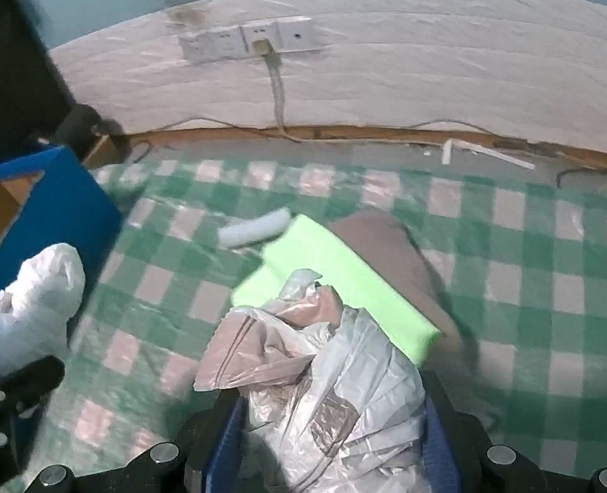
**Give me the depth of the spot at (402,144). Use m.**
Approximately 0.935 m.

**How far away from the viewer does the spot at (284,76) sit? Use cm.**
Approximately 88.7 cm.

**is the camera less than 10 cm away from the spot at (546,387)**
No.

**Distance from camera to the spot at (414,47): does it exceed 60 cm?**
Yes.

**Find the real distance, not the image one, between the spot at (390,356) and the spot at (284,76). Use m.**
Approximately 0.904 m.

